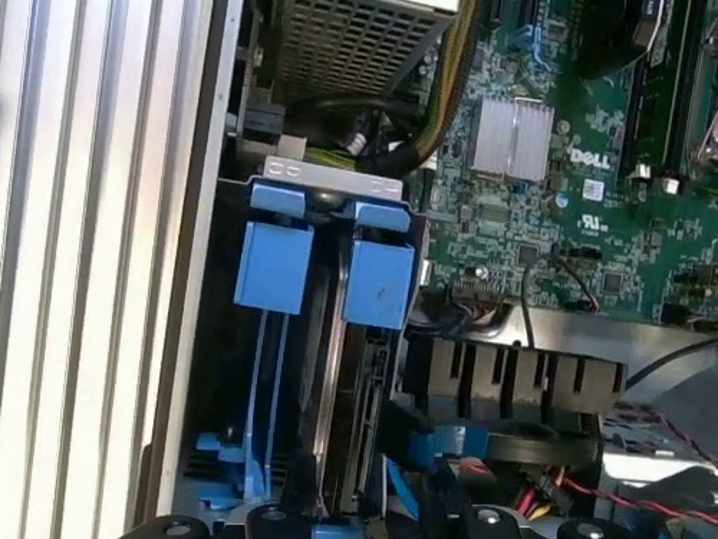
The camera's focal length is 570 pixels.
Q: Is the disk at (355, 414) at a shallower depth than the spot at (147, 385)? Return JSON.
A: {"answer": true}
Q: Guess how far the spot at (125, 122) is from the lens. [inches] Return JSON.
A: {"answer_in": 12.6}
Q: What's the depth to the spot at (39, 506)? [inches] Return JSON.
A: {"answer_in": 12.3}
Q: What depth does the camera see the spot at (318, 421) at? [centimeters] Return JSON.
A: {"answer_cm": 18.9}
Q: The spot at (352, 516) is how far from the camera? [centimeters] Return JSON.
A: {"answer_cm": 18.8}
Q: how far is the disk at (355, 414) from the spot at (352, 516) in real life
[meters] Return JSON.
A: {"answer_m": 0.035}
